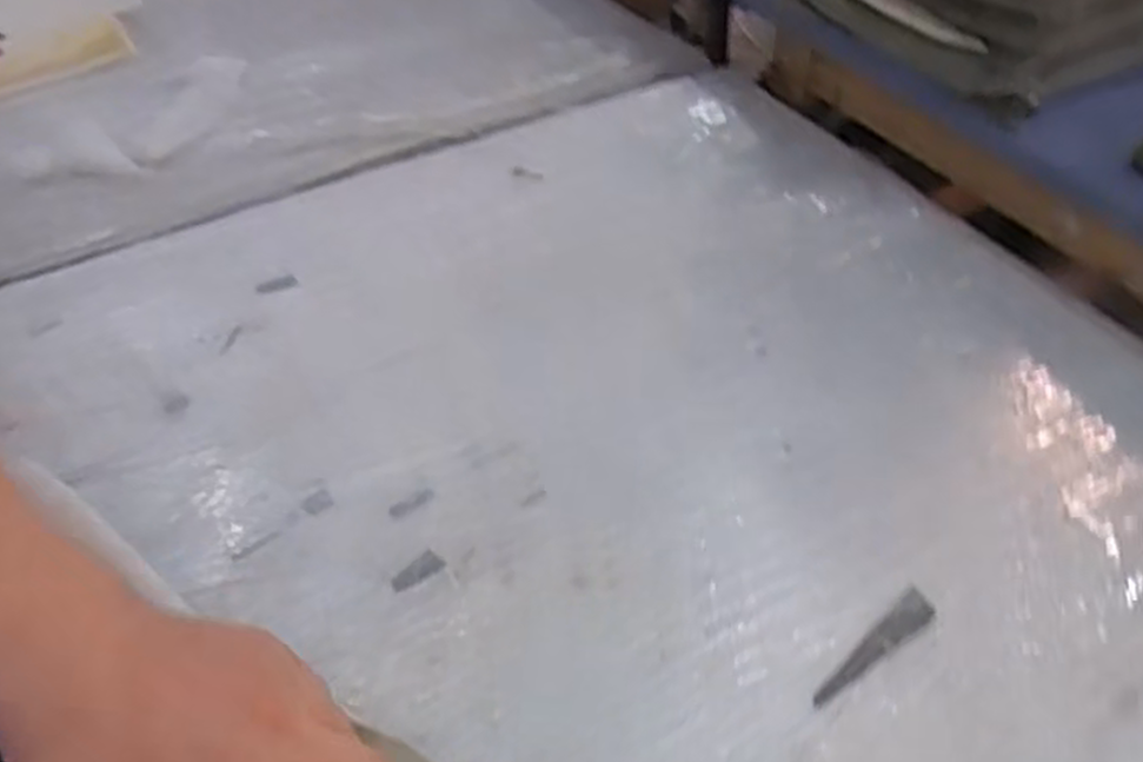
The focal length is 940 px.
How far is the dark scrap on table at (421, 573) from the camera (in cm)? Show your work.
Opposite edges: (395, 591), (439, 556)
True span ≈ 5.4 cm
Span in the image = √((439 - 395)² + (591 - 556)²) = 56 px
Distance = focal length × true span / span in the image = 940 × 5.4 / 56 = 90.6 cm
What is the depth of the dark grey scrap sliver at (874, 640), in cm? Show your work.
Opposite edges: (811, 701), (930, 602)
True span ≈ 13.7 cm
Span in the image = √((930 - 811)² + (701 - 602)²) = 155 px
Distance = focal length × true span / span in the image = 940 × 13.7 / 155 = 83.1 cm
